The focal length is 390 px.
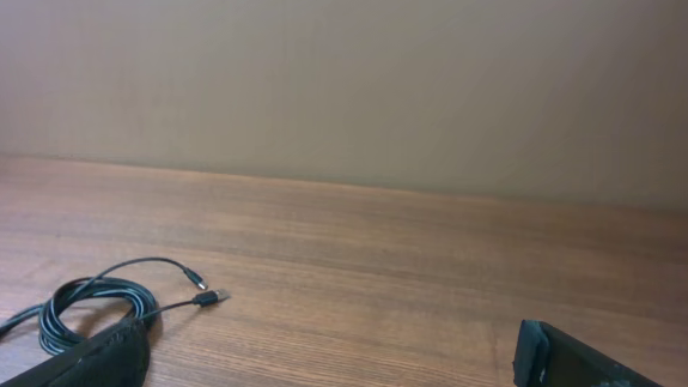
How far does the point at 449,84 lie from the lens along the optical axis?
55.0cm

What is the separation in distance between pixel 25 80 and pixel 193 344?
641 millimetres

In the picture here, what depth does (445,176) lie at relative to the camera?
60.9cm

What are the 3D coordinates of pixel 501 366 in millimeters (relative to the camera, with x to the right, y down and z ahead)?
(128, 140, 314)

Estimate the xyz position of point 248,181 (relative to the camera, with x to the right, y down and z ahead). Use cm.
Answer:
(-15.9, -2.0, 64.2)

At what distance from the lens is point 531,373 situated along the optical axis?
9.1 centimetres

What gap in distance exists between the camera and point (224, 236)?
1.601 ft

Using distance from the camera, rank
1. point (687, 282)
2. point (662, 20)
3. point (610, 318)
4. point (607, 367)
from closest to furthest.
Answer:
point (607, 367), point (610, 318), point (687, 282), point (662, 20)

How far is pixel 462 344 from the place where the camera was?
0.34 metres

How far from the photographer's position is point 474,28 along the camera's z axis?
51.4 cm

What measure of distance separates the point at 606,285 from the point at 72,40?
0.83m

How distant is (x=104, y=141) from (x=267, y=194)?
0.35 metres

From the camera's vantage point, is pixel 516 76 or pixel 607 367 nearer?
pixel 607 367

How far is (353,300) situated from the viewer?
38.4 centimetres

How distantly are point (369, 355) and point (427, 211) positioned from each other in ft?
0.91

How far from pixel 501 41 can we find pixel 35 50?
2.434ft

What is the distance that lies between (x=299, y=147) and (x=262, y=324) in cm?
34.1

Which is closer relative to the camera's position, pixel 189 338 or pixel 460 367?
pixel 460 367

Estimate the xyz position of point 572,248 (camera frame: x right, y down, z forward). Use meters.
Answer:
(0.277, 0.067, 0.472)

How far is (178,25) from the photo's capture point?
1.909ft

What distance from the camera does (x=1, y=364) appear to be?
30.5 centimetres

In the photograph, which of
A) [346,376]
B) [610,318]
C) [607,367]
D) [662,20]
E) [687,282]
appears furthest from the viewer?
[662,20]
